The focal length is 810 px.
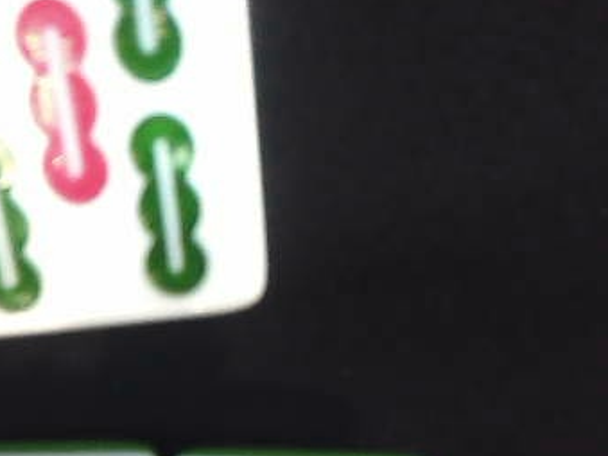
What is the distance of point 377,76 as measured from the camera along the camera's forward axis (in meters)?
0.094

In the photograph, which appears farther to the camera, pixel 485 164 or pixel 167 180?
pixel 485 164

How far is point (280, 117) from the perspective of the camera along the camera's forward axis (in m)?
0.094

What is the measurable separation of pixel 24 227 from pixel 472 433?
0.070 m

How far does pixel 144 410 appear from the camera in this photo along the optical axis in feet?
0.343

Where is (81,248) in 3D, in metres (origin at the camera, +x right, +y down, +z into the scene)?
(-0.020, 0.002, 0.074)

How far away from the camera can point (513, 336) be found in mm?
109

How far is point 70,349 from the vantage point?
0.100 m

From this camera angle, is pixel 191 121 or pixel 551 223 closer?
pixel 191 121

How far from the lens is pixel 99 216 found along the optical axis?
0.238 ft

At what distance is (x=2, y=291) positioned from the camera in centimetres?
7.4

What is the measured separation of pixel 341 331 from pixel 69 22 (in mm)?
54

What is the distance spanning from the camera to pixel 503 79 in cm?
9.6

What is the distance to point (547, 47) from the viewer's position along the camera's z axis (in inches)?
3.77

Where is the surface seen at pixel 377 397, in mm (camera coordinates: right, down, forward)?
(10, 23, 109)

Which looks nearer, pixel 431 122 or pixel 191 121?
pixel 191 121

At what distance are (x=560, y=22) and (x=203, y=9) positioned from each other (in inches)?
1.79

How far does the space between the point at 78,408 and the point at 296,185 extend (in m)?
0.041

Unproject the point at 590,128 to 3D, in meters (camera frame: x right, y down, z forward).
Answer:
(0.033, -0.011, 0.100)

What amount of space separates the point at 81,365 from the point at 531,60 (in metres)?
0.065
